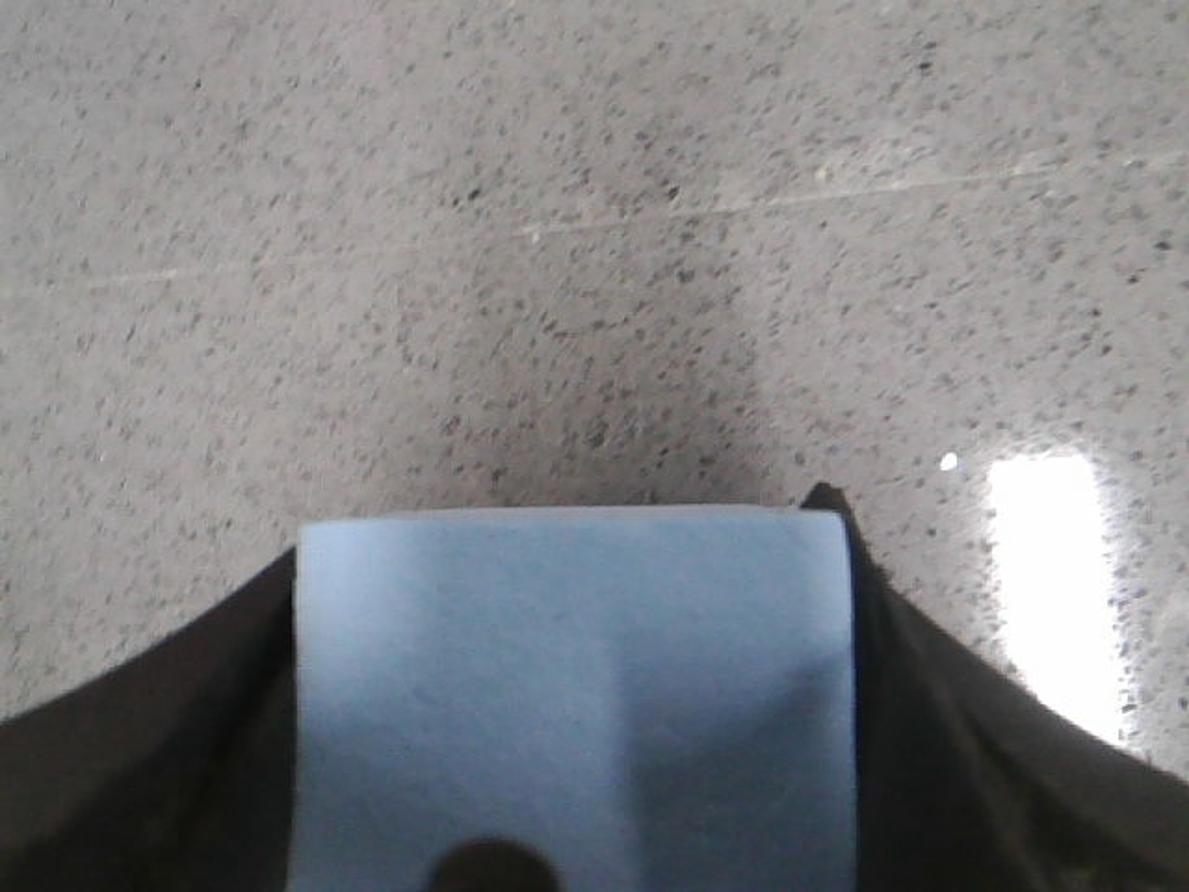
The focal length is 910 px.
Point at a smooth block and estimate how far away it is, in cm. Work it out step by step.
Position in the image: (614, 688)
Opposite edges: (300, 699), (853, 699)
Apparent size = 853 - 300 = 553 px
Physical size ≈ 5.6 cm
Distance from the camera = focal length × physical size / apparent size = 910 × 5.6 / 553 = 9.2 cm
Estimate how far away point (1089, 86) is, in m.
0.211
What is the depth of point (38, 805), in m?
0.062
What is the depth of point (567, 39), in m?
0.250
